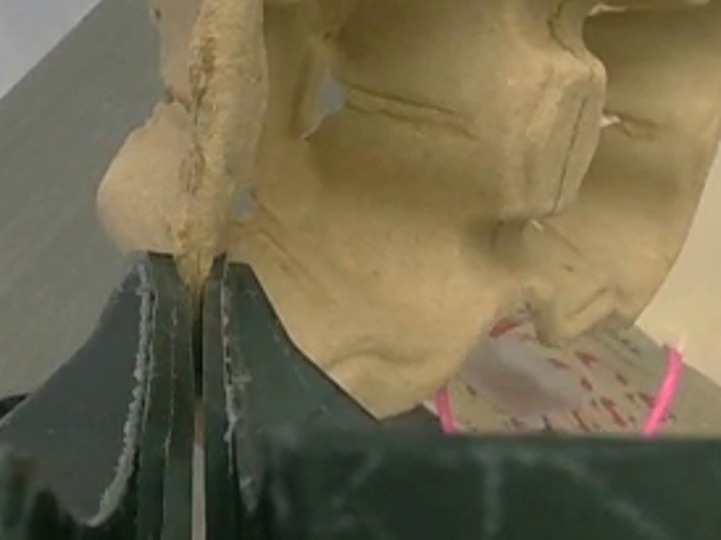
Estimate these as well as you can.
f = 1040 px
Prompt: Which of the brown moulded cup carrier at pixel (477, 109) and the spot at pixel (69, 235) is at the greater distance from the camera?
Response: Looks like the spot at pixel (69, 235).

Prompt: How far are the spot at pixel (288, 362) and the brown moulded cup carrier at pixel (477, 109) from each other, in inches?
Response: approx 4.4 in

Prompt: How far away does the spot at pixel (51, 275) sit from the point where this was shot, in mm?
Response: That's 755 mm.

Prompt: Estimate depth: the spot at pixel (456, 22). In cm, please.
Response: Around 19.8 cm.

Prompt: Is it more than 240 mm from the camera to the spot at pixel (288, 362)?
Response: no

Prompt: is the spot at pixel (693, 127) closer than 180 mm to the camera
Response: no

